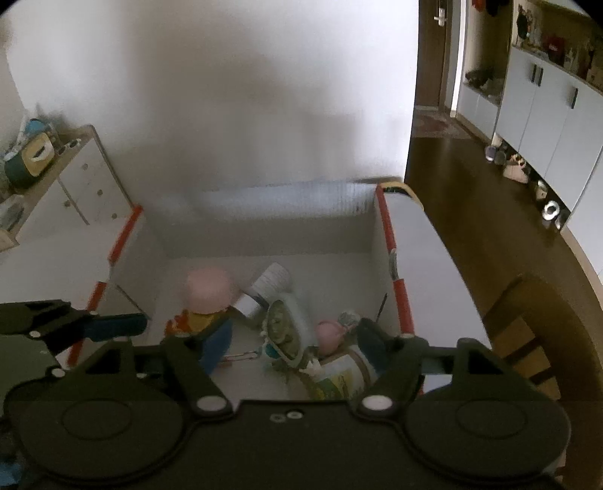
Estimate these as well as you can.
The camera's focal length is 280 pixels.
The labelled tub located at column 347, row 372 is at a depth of 21.1 cm.
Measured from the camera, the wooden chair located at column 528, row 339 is 29.5 cm away.
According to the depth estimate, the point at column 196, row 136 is 99.0 cm from the camera.
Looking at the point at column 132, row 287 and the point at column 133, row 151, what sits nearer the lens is the point at column 132, row 287.
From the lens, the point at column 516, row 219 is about 136.4 cm away.
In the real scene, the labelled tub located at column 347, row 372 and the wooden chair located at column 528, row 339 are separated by 31.8 cm, point to point.
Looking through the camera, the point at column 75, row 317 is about 14.0 cm away.
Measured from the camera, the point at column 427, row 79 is 213.3 cm away.
